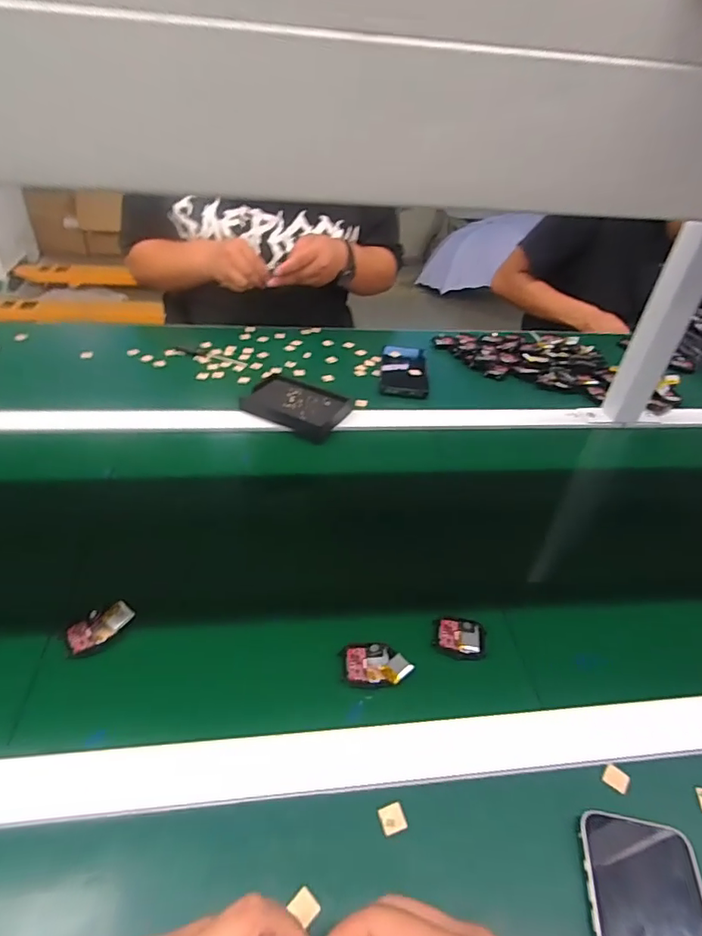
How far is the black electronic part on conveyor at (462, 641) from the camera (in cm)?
44.8
